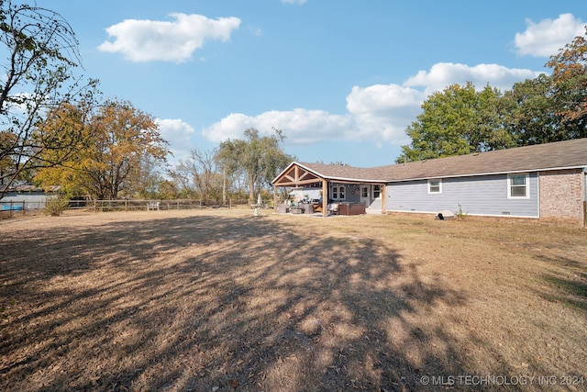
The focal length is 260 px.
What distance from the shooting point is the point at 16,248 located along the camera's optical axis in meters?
7.57

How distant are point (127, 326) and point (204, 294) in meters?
1.22

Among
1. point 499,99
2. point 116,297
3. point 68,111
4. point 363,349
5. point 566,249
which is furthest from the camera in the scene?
point 499,99

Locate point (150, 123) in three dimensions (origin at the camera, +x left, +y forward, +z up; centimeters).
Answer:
(1458, 2669, 741)

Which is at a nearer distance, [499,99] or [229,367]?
[229,367]

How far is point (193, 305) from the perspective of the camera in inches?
154

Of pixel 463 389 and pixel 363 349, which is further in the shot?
pixel 363 349

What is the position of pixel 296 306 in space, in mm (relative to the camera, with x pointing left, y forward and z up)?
(-48, 3928, -1656)

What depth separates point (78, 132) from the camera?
468 centimetres

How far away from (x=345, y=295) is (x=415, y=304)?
3.46ft

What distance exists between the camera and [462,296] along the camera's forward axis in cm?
423

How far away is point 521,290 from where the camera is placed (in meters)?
4.43

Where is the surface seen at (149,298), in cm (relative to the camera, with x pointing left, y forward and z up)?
(227, 413, -162)

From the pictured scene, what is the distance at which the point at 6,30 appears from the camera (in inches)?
145

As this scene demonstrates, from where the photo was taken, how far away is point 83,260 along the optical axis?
6.38 meters

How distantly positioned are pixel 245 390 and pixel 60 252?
778cm

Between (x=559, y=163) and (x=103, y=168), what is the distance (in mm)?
31687

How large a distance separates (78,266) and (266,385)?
5.79 metres

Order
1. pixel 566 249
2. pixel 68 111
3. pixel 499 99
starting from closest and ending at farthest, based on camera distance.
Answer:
pixel 68 111, pixel 566 249, pixel 499 99

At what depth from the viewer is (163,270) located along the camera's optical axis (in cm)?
560

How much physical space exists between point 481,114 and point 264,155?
2878 centimetres

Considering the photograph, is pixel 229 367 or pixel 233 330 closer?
pixel 229 367

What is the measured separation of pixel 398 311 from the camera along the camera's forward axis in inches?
147
